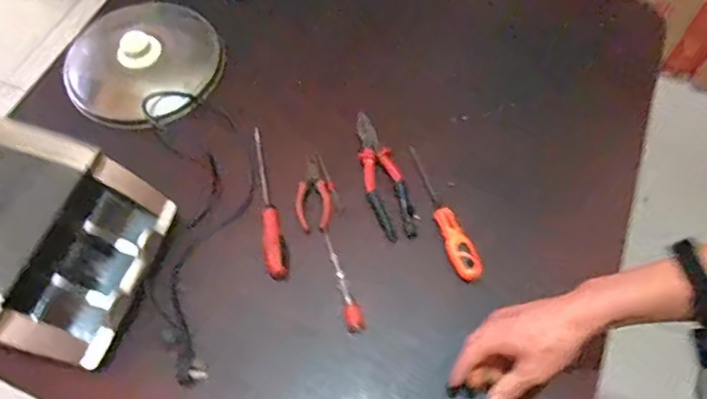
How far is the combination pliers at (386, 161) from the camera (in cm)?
79.6
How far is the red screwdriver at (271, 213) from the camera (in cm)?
78.3
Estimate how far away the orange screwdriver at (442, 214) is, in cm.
76.1
